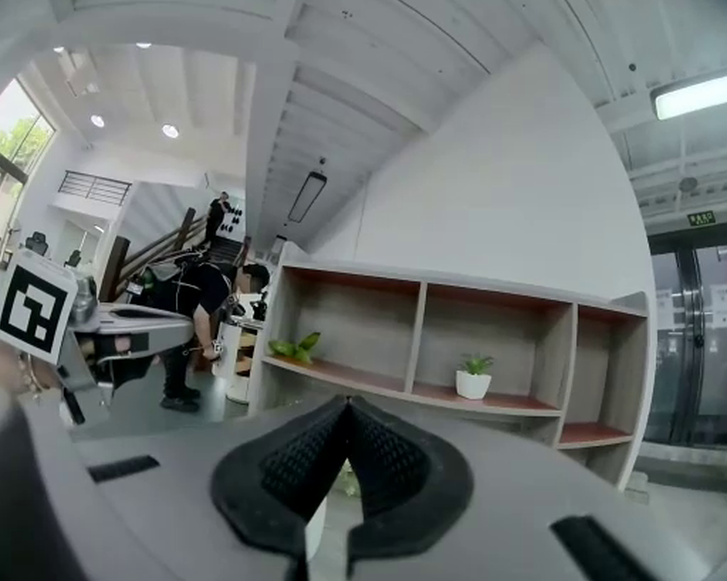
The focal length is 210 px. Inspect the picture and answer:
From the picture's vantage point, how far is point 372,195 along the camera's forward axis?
2118 millimetres

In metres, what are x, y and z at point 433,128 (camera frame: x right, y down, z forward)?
(0.543, -1.231, 1.384)

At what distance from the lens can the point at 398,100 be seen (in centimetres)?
120.4

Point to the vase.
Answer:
(315, 526)

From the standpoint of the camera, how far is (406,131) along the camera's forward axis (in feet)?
5.533

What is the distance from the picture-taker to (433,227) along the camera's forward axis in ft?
3.893

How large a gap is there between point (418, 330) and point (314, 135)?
7.428 ft

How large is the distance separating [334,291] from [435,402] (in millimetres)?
356

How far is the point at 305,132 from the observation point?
181.6 cm

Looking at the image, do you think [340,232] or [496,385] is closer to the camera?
[496,385]

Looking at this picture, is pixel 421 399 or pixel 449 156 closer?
pixel 421 399

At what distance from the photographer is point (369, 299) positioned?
540 millimetres

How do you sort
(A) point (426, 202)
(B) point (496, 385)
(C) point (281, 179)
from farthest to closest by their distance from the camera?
(C) point (281, 179), (A) point (426, 202), (B) point (496, 385)

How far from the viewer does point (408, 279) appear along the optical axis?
399 millimetres

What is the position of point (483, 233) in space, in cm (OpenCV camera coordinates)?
(53.6, -25.5, 88.2)

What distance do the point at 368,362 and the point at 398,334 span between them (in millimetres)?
101

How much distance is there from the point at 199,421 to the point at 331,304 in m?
1.807

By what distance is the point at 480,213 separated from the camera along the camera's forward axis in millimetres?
913
